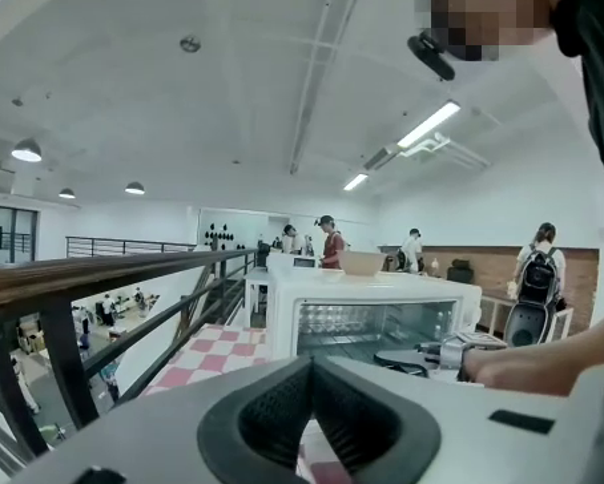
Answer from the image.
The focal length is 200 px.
> When you look at this photo, can you tell me which of the two, the spot at pixel [201, 176] or the oven located at [367, 314], is positioned farther away from the camera that took it? Reply in plain English.
Looks like the spot at pixel [201, 176].
> The spot at pixel [309, 168] — depth? A rough figure will do. Reply in plain English.
5.7 metres.
> Tell me how far into the scene the spot at pixel [236, 241] sits, measured from the camera. A rough figure will do. Reply in plain English.
I'd estimate 5.7 metres.
> distance from camera to the spot at pixel [488, 267]? A rough figure will do. Reply in plain English.
Its depth is about 2.5 metres.
> So how far away from us is the spot at pixel [321, 104] in this picture? A rough figure will do. Reply in plain English.
The camera is 2.9 metres from the spot at pixel [321, 104].
> From where this photo was taken, how far away is the spot at pixel [343, 214]? A rough figure will do. Reply in plain English.
About 6.0 metres from the camera.
> Find the depth of the spot at pixel [471, 278]. A rough figure will do. Reply in plain English.
About 2.8 metres from the camera.
